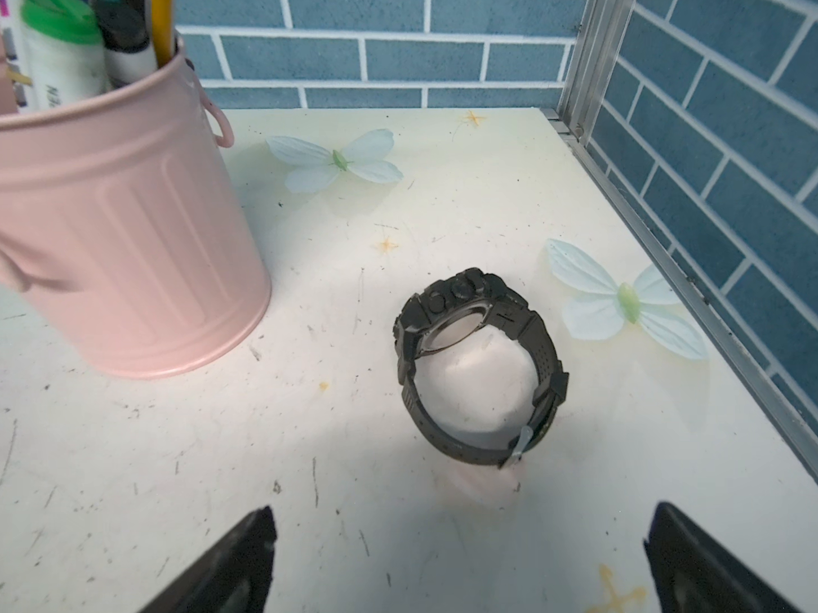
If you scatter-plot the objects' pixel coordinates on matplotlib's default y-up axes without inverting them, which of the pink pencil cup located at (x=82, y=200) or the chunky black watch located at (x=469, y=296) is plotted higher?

the chunky black watch

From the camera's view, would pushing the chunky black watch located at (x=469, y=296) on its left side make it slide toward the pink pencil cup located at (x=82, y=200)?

no

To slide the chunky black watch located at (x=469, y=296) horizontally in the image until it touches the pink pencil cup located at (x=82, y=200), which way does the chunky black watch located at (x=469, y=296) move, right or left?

left

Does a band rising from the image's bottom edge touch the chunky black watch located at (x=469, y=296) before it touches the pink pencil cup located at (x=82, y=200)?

yes

